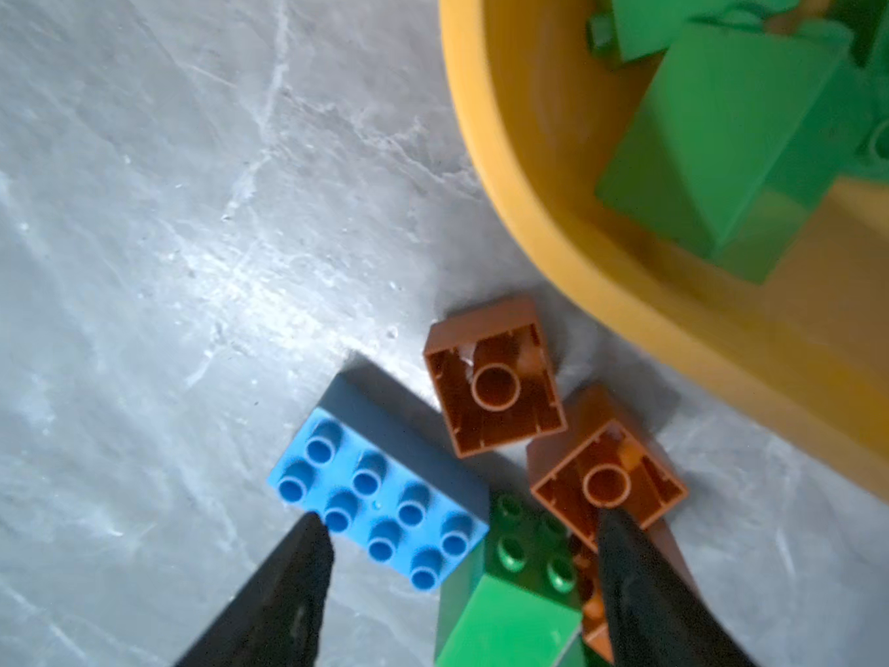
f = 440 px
- If this scene were split into depth-ordered layers for compositing, would the layer for the smooth green brick at [751, 122] sit below the layer for the blue lego at [388, 490]?
[a] yes
[b] no
- b
- If the small green lego at [510, 613] were nudged slightly to the right from the camera's view, would the small green lego at [510, 613] and the smooth green brick at [751, 122] end up further apart or closer together?
[a] further apart
[b] closer together
- b
- Applying a synthetic depth-of-field filter focused right near the lens, which would lose less detail, the blue lego at [388, 490] or the smooth green brick at [751, 122]?
[a] the blue lego
[b] the smooth green brick
- b
- If the arm on the image's right takes whichever of the two is further right, which does it take, the small green lego at [510, 613] or the smooth green brick at [751, 122]?
[a] the small green lego
[b] the smooth green brick
- b
